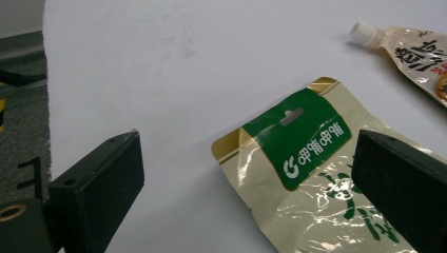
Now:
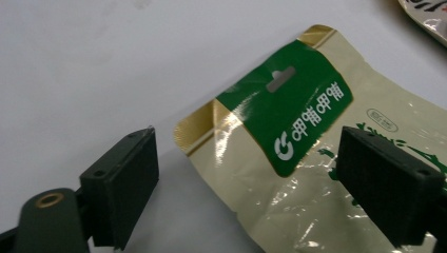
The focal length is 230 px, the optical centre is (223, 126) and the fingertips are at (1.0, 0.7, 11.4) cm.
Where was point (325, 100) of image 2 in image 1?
[327, 135]
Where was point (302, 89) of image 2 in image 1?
[308, 125]
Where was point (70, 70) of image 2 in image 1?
[133, 99]
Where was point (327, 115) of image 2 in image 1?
[328, 147]
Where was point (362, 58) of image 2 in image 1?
[360, 105]
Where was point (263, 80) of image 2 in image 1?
[277, 116]
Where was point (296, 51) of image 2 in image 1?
[305, 96]
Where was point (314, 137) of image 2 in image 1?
[317, 163]
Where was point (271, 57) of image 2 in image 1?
[285, 100]
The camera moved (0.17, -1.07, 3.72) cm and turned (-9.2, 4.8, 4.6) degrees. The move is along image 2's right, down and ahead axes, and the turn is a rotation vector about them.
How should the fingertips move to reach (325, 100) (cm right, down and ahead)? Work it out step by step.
Match in image 1: (327, 135)
Lens distortion: small
With the camera's turn undone = (327, 135) rotated by (9.2, -4.8, -4.6) degrees = (304, 91)
Disparity in x = 304 - 325 = -21 px
Pixels from centre = 304 - 223 = 81 px
Depth = (focal length * move right - pixels from centre * move ahead) / disparity = (230 * 0.17 - 81 * 3.72) / (-21) = (39.1 - 301.32) / (-21) = -262.22 / (-21) = 12.5 cm
Right of the camera = (x - centre x) * depth / focal length = (325 - 223) * 12.5 / 230 = 5.5 cm
Down from the camera = (y - centre y) * depth / focal length = (100 - 126) * 12.5 / 230 = -1.4 cm
Offset = (right, down, depth) - fingertips = (5.5, -1.4, 12.5) - (1.0, 0.7, 11.4) = (4.5, -2.1, 1.1) cm
If I closed now, would that point be between the fingertips? no
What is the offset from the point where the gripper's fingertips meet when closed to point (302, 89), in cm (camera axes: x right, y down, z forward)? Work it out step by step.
Match in image 1: (308, 125)
Lens distortion: small
With the camera's turn undone = (308, 125) rotated by (9.2, -4.8, -4.6) degrees = (286, 82)
Disparity in x = 286 - 302 = -16 px
Pixels from centre = 286 - 223 = 63 px
Depth = (focal length * move right - pixels from centre * move ahead) / disparity = (230 * 0.17 - 63 * 3.72) / (-16) = (39.1 - 234.36) / (-16) = -195.26 / (-16) = 12.2 cm
Right of the camera = (x - centre x) * depth / focal length = (302 - 223) * 12.2 / 230 = 4.2 cm
Down from the camera = (y - centre y) * depth / focal length = (89 - 126) * 12.2 / 230 = -2.0 cm
Offset = (right, down, depth) - fingertips = (4.2, -2.0, 12.2) - (1.0, 0.7, 11.4) = (3.2, -2.7, 0.8) cm
If I closed now, would that point be between the fingertips? no
